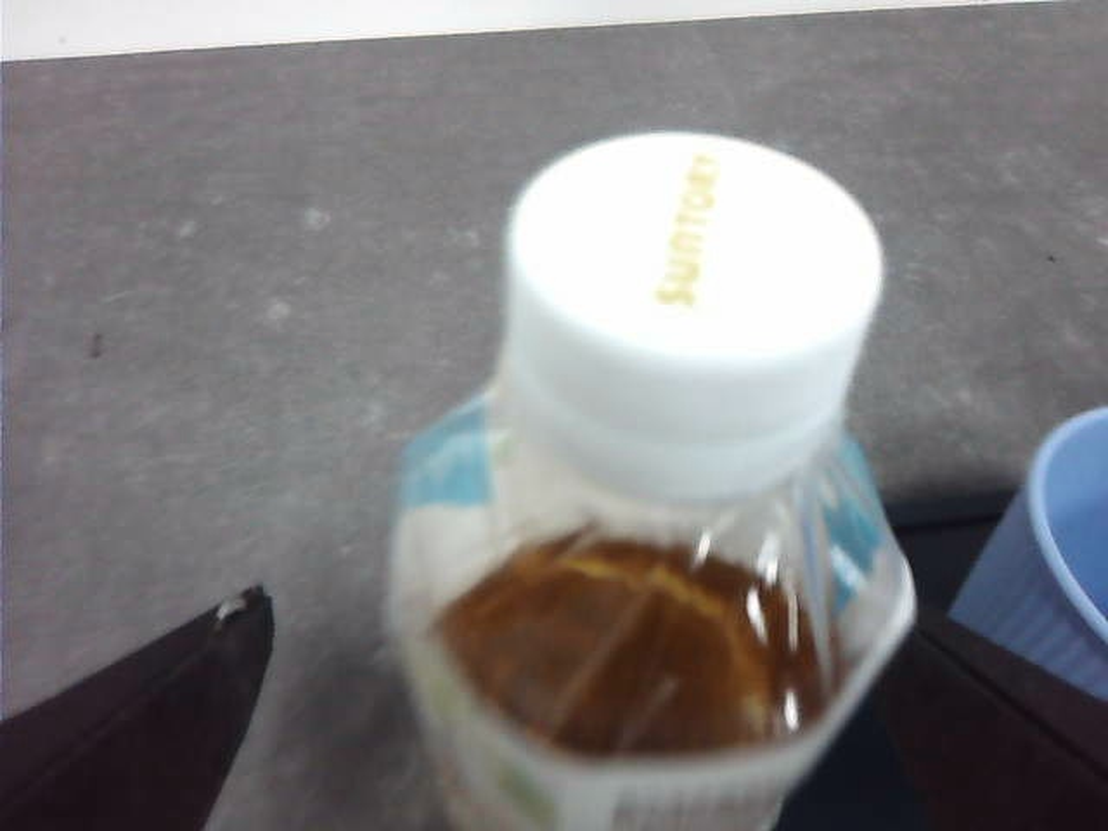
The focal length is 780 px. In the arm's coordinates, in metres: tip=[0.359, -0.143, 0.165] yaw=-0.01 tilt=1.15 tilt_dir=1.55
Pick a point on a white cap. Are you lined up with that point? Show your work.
White cap: pixel (693, 260)
Where the gripper would land, going straight down: (573, 605)
Error right in the image: about 0.021 m
Error up in the image: about 0.044 m
Image right, in the arm's axes = (cos(yaw), sin(yaw)) = (cos(-0.01), sin(-0.01)) = (1.000, -0.010)
Image up, in the arm's axes = (-sin(yaw), cos(yaw)) = (0.010, 1.000)
Move = error right * image right + error up * image up = 0.021 * (1.000, -0.010) + 0.044 * (0.010, 1.000) = (0.021, 0.044) m
New position = tip + move = (0.359, -0.143) + (0.021, 0.044) = (0.380, -0.099) m
Distance to move = sqrt(0.021^2 + 0.044^2) = 0.049 m
Lined up (within 0.02 m)? 0.049 >= 0.02, so no
